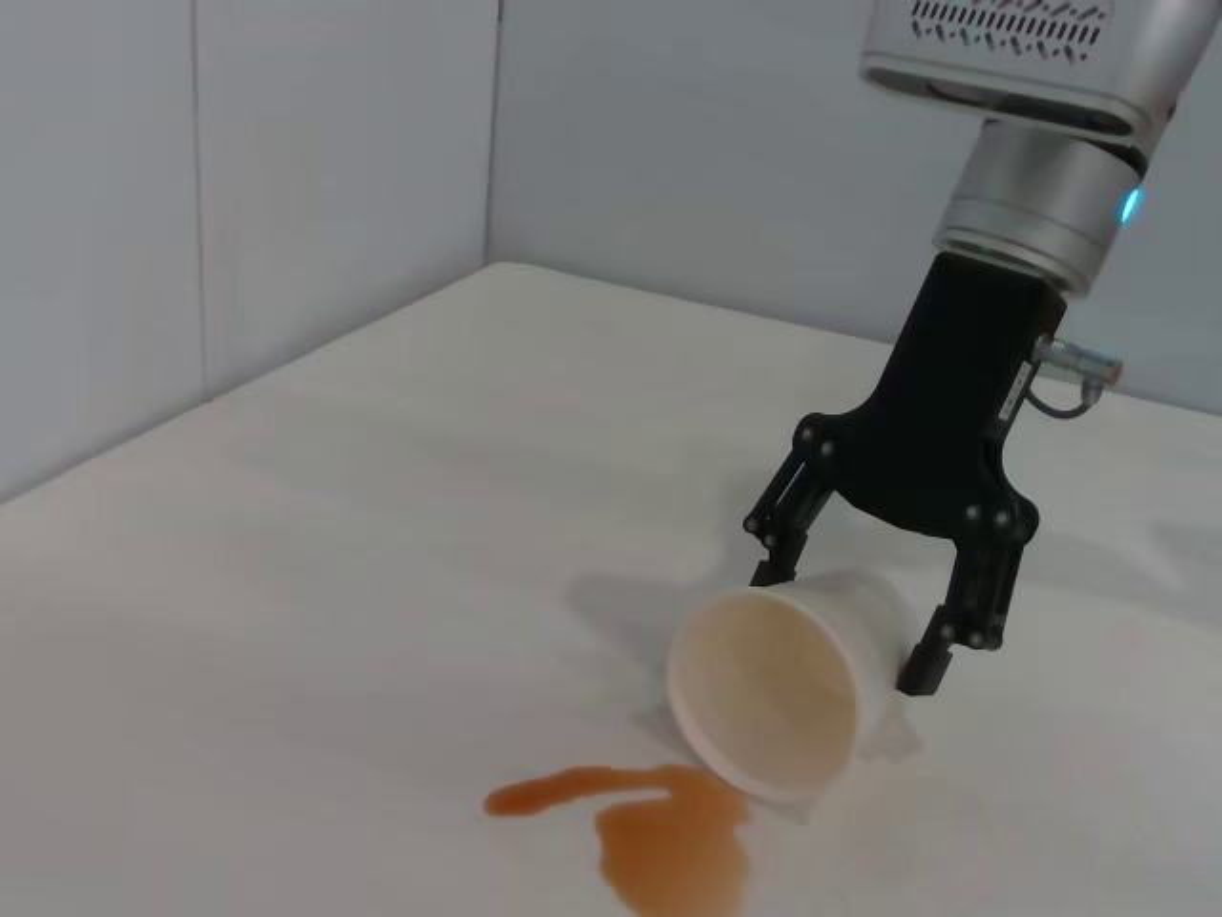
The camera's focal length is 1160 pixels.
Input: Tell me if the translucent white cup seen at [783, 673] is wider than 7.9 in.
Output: No.
